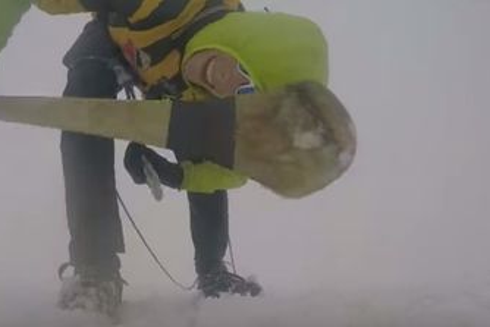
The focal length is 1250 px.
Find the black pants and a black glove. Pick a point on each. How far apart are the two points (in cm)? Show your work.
Black pants: pixel (101, 172), depth ≈ 417.9 cm
Black glove: pixel (156, 162), depth ≈ 417.1 cm
Offset across the image ≈ 18.5 cm
Depth offset = 417.9 - 417.1 = 0.8 cm
Straight-line distance = sqrt(offset across the image^2 + depth offset^2) = sqrt(18.5^2 + 0.8^2) = 18.5 cm
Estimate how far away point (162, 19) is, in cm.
412.3
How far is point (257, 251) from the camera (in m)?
4.24
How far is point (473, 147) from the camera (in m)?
4.28
